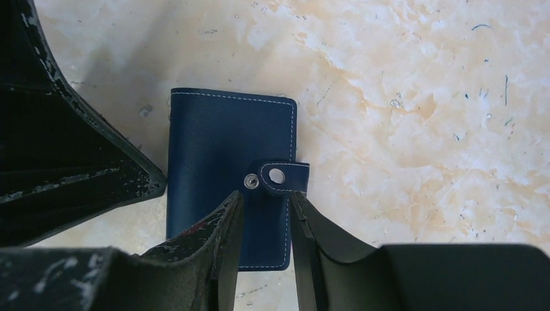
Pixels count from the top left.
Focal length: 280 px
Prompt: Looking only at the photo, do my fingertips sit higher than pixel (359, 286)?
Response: Yes

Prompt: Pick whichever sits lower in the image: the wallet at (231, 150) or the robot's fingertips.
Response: The robot's fingertips

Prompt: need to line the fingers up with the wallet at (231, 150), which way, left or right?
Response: Left

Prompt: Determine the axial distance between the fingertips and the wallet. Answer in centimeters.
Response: 2.9 cm

